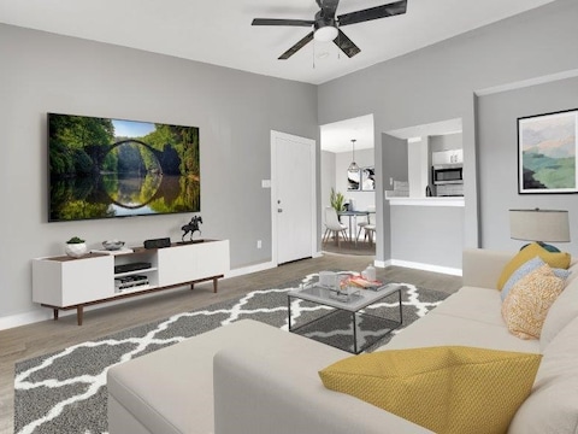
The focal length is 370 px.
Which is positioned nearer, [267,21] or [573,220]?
[267,21]

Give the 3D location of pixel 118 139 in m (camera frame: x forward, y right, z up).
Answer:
(3.77, -1.78, 0.81)

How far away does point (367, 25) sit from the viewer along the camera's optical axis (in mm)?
4091

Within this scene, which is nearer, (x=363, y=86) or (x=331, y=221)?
(x=363, y=86)

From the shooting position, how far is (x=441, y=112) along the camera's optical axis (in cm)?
482

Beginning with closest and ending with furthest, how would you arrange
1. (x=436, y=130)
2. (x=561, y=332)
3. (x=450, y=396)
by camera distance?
(x=450, y=396), (x=561, y=332), (x=436, y=130)

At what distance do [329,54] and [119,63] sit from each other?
257 centimetres

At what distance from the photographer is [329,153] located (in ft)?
34.7

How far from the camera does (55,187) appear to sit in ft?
11.1

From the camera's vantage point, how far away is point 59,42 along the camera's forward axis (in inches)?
140

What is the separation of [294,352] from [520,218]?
6.92 feet

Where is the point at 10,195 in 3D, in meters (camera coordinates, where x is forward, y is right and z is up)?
(3.26, -2.55, 0.19)

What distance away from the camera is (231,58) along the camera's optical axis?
4.68 meters

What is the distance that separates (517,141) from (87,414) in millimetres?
4818

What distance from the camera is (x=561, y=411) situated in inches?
26.4

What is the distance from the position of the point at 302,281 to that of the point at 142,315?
6.39 feet

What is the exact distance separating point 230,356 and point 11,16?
384 cm

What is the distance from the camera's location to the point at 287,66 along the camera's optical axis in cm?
519

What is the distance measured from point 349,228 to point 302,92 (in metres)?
3.91

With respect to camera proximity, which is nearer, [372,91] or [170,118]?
[170,118]

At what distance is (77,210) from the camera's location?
353 cm

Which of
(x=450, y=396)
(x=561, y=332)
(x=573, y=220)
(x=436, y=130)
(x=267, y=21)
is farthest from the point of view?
(x=436, y=130)

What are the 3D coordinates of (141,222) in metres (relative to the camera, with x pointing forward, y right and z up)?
(4.08, -1.66, -0.06)
